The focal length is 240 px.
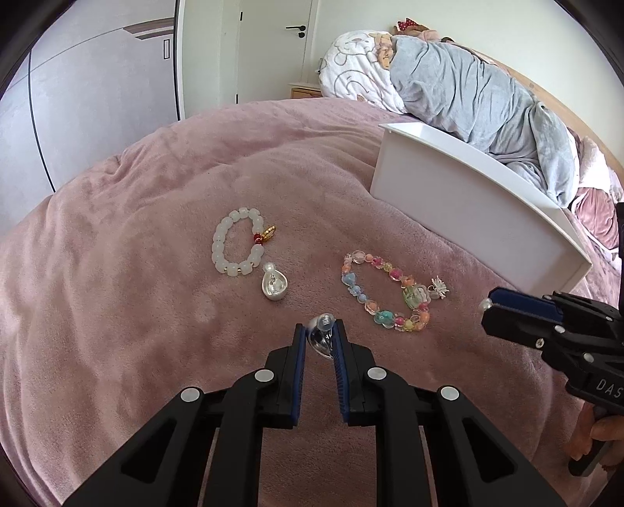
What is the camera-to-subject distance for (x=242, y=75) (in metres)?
1.640

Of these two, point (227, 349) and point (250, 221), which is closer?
point (227, 349)

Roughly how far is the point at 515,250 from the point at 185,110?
94.01 inches

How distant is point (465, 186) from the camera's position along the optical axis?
0.656 feet

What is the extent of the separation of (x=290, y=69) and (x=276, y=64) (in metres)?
0.169

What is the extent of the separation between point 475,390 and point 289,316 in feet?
0.509

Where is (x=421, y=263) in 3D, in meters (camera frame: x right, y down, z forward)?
(0.103, -0.006, 0.214)

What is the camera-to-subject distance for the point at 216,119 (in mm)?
320

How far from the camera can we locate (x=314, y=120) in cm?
42.5

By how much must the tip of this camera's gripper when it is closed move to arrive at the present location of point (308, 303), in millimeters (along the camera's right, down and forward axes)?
(-4, -10, 40)

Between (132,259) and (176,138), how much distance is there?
0.217 m

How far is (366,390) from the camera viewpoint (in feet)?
0.244

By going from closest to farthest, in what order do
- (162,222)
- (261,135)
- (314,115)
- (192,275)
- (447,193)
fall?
1. (192,275)
2. (162,222)
3. (447,193)
4. (261,135)
5. (314,115)

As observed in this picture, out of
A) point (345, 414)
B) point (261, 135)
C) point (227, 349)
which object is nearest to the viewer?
point (345, 414)

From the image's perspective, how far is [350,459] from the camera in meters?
0.105

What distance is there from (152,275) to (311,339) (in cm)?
13.4

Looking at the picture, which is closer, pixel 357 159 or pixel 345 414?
pixel 345 414

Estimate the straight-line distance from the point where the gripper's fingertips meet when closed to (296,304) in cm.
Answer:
4.2

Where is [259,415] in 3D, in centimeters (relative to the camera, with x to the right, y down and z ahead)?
(-1.8, 4.7, 6.6)

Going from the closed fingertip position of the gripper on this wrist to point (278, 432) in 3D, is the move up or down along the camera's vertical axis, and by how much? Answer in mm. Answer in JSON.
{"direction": "down", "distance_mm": 60}

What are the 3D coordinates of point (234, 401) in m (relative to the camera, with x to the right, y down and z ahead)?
(-0.025, 0.042, 0.065)

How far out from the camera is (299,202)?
0.782ft

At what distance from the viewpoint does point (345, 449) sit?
0.358ft

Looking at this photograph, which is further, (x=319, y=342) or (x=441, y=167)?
(x=441, y=167)

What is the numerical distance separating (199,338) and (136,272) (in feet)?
0.263

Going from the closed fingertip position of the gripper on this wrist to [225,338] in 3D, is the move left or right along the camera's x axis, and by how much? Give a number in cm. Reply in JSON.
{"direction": "left", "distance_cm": 5.8}

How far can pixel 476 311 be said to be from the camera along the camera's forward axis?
0.605ft
